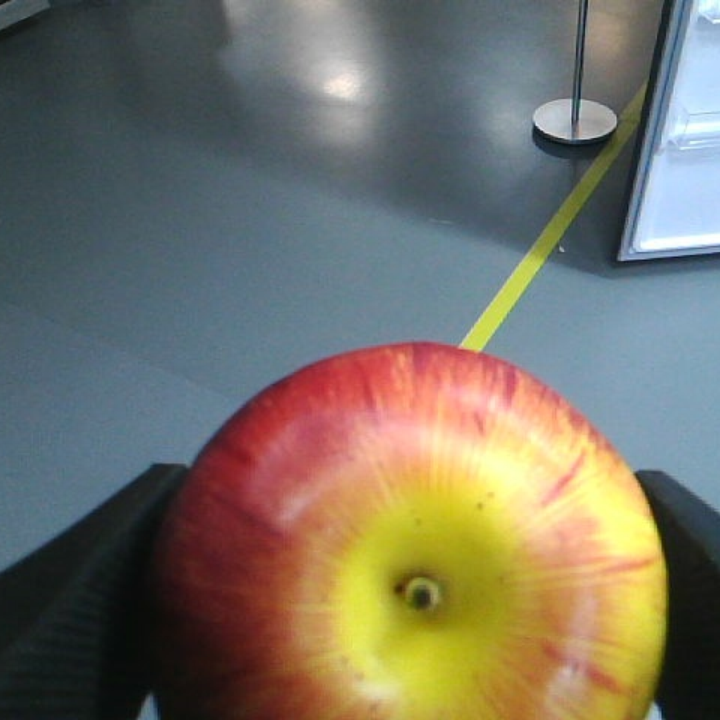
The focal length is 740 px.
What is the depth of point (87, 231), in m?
2.139
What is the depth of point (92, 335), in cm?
182.8
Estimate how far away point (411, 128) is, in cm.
250.5
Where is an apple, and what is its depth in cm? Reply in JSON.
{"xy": [408, 539], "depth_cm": 9.5}
